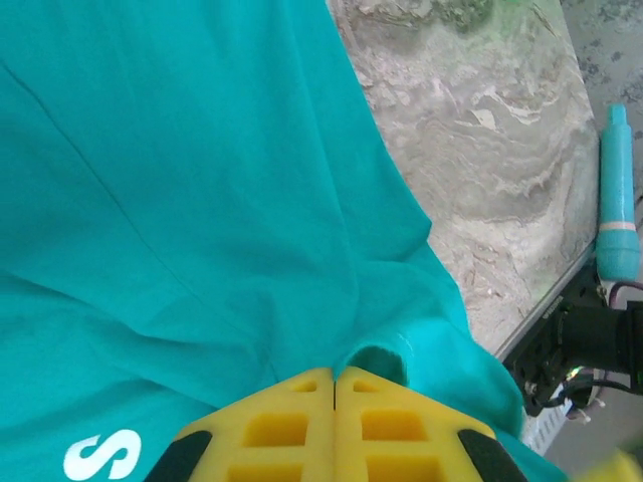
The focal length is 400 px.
In this image, the depth of the point at 484,255 is roughly 37 centimetres.
Relative to the point at 74,467, the point at 425,108 is further back by 15 centimetres.
When the point at 448,252 and the point at 237,291 are compared by camera distance, the farther is the point at 448,252.
Comparing the point at 545,309 with the point at 18,76, the nearer to the camera is the point at 18,76.
